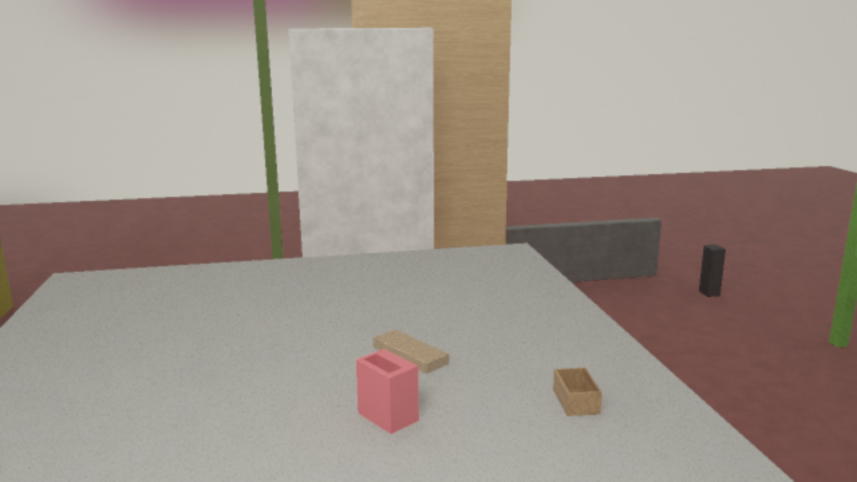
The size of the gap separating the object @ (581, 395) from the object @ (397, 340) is 166 millimeters.
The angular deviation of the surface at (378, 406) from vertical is 0 deg.
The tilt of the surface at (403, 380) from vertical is 1 deg.
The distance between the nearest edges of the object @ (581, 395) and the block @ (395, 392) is 195 millimeters.
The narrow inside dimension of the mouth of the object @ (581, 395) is 40 millimeters.
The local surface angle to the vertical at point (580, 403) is 0 deg.
